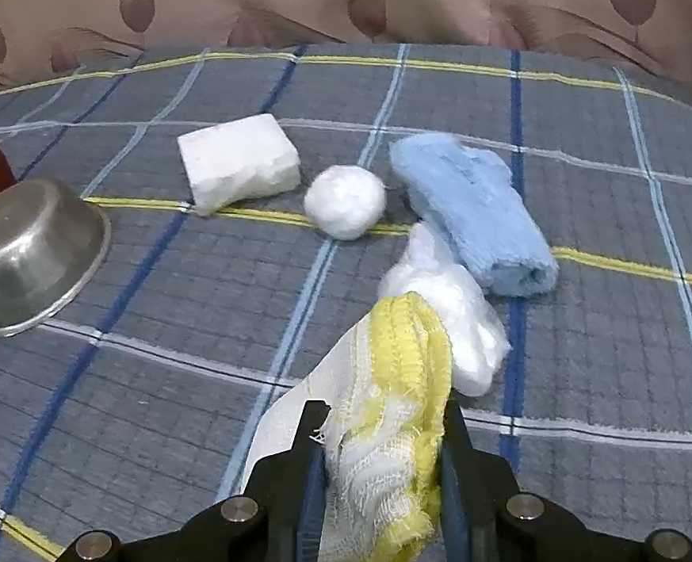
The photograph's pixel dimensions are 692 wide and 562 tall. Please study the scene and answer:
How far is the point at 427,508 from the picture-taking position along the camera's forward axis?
0.090 metres

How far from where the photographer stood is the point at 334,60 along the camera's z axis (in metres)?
0.435

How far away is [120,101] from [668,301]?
506 mm

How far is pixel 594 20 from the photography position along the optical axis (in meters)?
0.387

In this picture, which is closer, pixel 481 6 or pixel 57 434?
pixel 57 434

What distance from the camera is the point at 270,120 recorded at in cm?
33.0

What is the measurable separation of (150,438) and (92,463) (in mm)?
31

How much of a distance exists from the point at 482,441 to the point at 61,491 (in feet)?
0.606

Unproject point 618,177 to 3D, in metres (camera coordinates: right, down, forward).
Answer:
(0.195, -0.075, 0.307)

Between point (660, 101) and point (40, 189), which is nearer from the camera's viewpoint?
point (40, 189)

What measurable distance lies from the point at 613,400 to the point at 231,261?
0.695 ft

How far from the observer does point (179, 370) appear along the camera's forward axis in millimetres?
221

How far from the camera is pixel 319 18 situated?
451 millimetres

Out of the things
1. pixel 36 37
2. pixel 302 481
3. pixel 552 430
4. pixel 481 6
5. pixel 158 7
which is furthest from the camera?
pixel 36 37

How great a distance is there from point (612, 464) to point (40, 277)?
31.4 centimetres

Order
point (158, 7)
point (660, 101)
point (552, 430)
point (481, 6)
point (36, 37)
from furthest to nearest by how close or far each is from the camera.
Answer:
point (36, 37)
point (158, 7)
point (481, 6)
point (660, 101)
point (552, 430)

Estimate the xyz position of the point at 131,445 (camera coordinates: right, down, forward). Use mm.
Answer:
(-96, 72, 192)

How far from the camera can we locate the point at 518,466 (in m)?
0.176

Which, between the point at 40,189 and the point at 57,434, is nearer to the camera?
the point at 57,434

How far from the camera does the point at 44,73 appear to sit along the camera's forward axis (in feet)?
1.844

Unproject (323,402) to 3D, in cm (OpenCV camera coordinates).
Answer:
(-0.6, 2.9, 11.7)

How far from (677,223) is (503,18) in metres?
0.270

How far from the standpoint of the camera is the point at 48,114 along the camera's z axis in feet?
1.492
